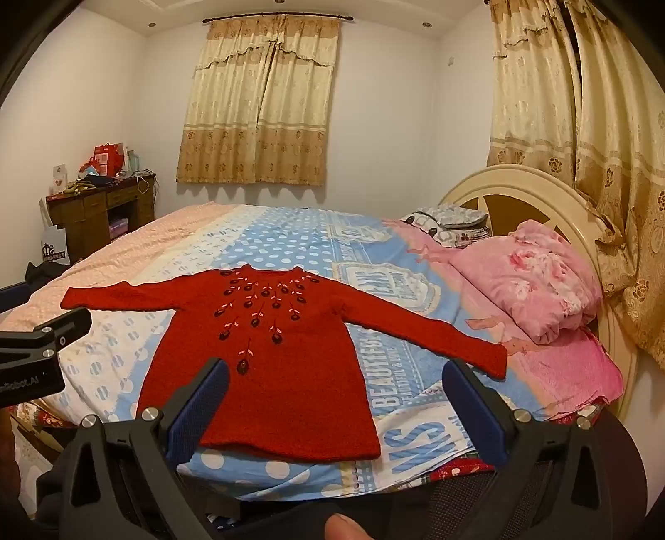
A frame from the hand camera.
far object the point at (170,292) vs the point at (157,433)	point at (170,292)
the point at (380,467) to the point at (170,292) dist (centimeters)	57.1
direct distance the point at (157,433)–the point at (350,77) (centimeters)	272.0
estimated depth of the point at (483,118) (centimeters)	125.0
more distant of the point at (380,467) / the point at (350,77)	point at (350,77)
